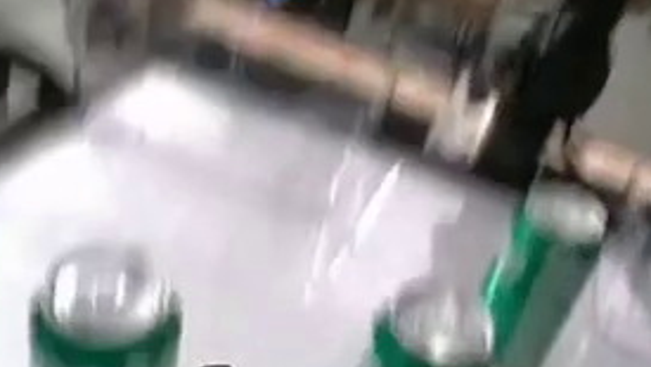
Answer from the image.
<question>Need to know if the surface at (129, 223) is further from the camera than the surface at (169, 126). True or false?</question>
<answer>False.</answer>
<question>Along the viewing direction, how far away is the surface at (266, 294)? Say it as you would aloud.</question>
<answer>Five hundred sixty millimetres.</answer>
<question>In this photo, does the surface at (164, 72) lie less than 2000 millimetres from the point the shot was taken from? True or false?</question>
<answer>True.</answer>
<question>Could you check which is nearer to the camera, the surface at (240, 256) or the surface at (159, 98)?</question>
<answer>The surface at (240, 256).</answer>
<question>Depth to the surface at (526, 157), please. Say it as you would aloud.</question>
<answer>Seven hundred thirty-two millimetres.</answer>
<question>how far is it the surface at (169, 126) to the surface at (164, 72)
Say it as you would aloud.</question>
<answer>One hundred two millimetres.</answer>
